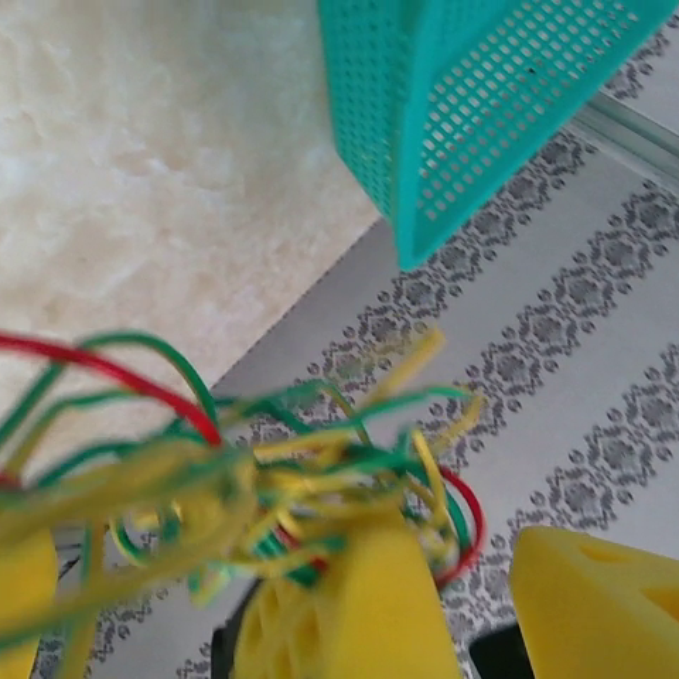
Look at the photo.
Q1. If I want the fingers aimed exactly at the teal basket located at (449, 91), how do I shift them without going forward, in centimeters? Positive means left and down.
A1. -13.4, -6.0

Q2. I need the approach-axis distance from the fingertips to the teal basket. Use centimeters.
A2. 42.2

